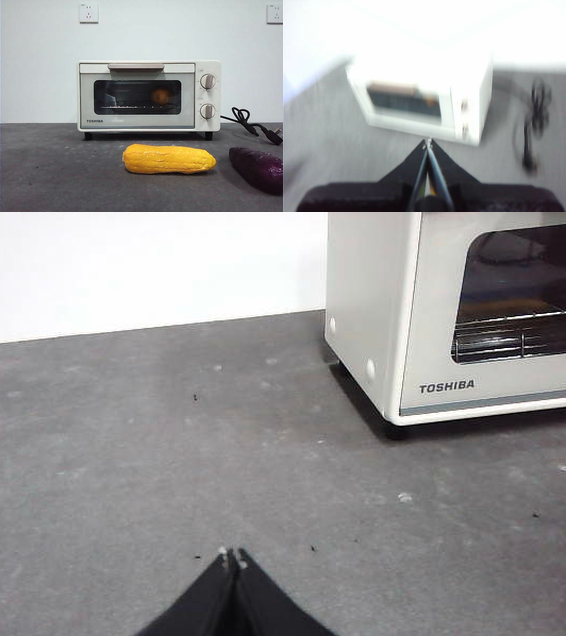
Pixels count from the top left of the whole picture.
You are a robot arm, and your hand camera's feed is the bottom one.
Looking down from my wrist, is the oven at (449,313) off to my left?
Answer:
no
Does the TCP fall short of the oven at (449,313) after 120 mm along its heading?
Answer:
yes
